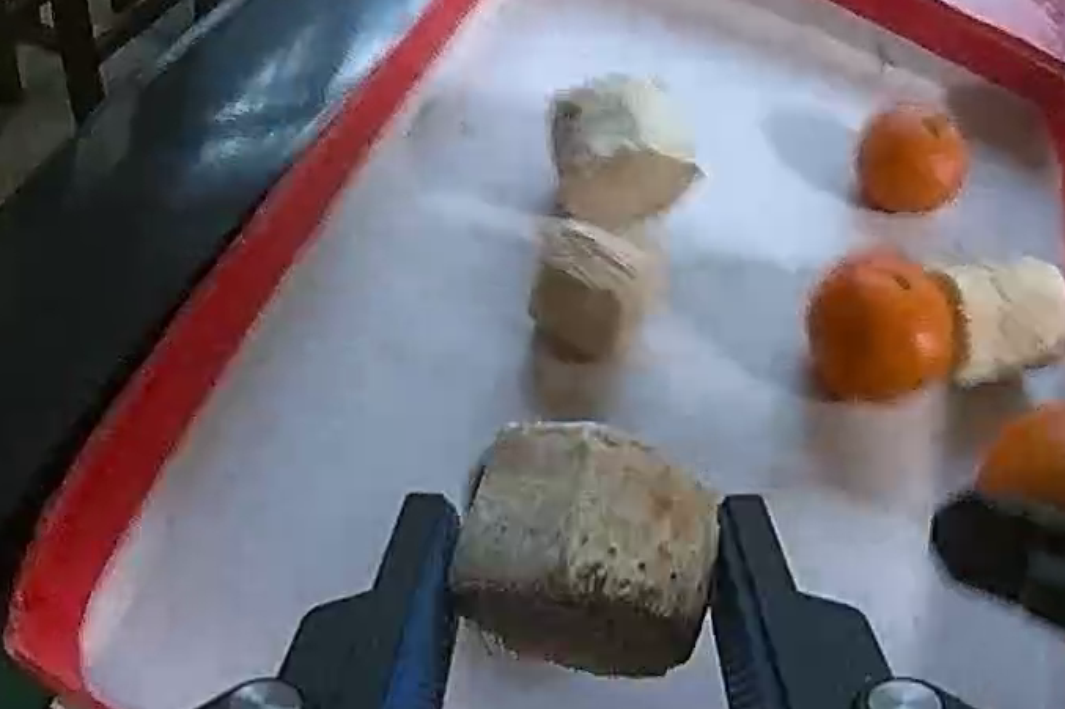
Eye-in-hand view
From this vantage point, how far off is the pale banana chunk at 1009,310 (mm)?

227 mm

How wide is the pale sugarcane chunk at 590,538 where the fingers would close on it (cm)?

2.9 cm

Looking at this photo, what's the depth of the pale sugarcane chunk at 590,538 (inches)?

4.0 in

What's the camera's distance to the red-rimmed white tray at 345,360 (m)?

0.209 m

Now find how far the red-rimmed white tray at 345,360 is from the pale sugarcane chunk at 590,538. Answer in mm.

120 mm

